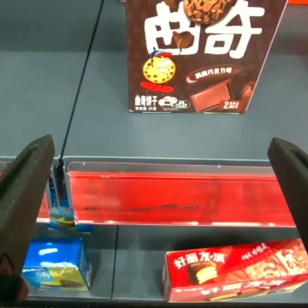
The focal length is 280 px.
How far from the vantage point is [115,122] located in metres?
0.204

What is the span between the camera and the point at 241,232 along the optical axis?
52.9 centimetres

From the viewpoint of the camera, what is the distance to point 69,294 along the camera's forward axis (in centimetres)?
47.3

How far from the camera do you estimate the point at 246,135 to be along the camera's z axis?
0.199 m

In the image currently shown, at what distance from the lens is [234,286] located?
1.391 feet

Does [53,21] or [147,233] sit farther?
[147,233]

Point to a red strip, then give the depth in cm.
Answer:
(213, 197), 18.9 cm

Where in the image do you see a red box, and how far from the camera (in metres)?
(239, 265), 0.424 metres

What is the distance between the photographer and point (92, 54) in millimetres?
256

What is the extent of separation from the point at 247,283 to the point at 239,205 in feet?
0.951

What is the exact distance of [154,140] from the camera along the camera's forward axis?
194 millimetres

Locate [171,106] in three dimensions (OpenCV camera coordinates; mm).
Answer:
(13, -35, 206)

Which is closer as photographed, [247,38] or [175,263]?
[247,38]

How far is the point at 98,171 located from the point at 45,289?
0.385 metres

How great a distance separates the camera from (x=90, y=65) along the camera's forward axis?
0.247m

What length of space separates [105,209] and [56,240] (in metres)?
0.276

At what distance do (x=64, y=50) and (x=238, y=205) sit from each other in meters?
0.208

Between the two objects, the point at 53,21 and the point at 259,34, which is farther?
the point at 53,21

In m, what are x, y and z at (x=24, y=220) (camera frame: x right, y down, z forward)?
(-0.042, 0.021, 0.088)
